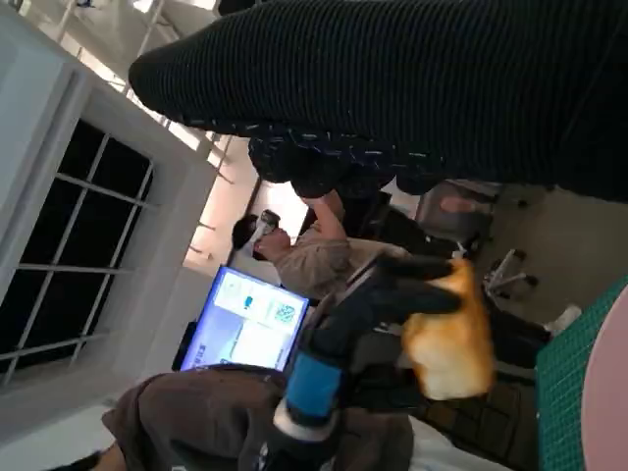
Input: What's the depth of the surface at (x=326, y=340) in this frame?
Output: The depth is 27.1 centimetres.
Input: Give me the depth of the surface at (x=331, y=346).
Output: Roughly 27.2 centimetres.
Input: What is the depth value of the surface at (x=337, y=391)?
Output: The camera is 27.9 centimetres from the surface at (x=337, y=391).
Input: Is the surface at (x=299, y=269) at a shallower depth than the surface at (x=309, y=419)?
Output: No.
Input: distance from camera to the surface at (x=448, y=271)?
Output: Estimated at 26.7 centimetres.
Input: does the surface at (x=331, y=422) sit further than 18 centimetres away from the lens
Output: Yes.
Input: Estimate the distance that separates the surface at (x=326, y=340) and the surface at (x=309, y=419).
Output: Around 6.3 centimetres, point to point.
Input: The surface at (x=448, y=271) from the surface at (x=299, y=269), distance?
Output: Roughly 119.6 centimetres.
